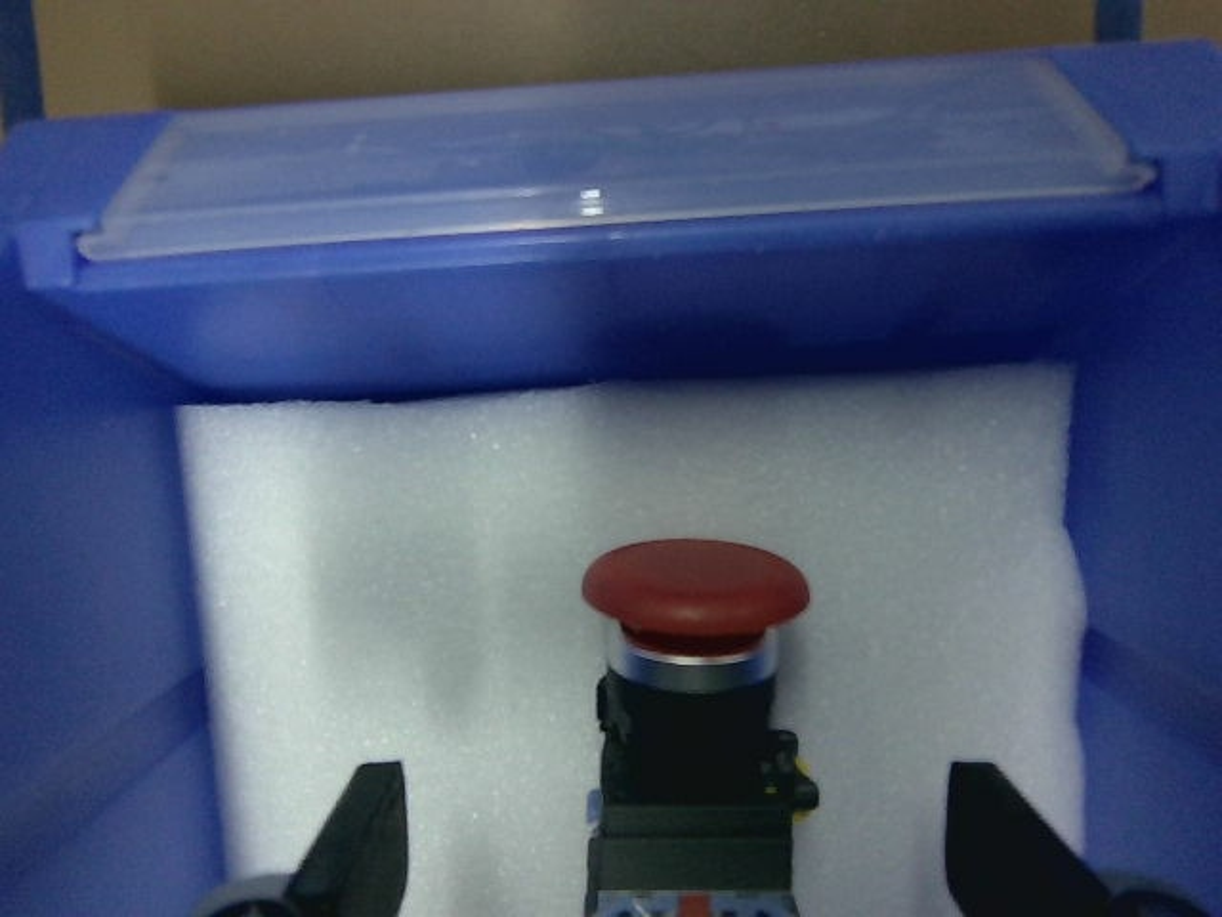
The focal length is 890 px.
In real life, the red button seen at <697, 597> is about 4 cm long.
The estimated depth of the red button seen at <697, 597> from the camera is 14 cm.
